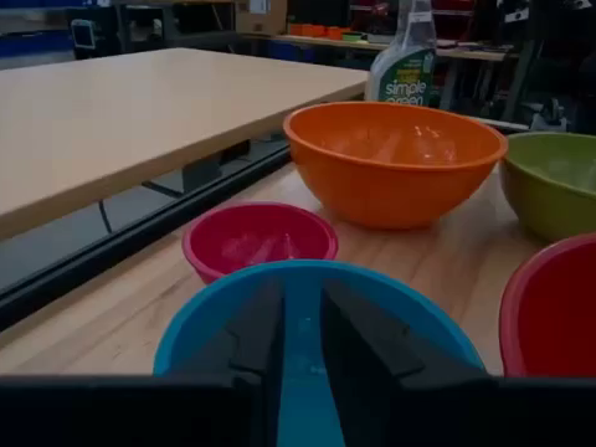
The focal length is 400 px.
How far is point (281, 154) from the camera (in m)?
0.570
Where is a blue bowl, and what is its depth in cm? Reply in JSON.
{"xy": [308, 414], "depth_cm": 23.2}
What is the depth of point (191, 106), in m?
0.692
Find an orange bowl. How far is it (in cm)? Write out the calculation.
Position in the image: (379, 179)
Endpoints: (297, 165), (493, 165)
Size in the image = 493 − 297 = 196 px
True size ≈ 17.5 cm
Depth = focal length × true size ÷ size in the image = 400 × 17.5 ÷ 196 = 35.7 cm
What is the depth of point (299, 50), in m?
3.290
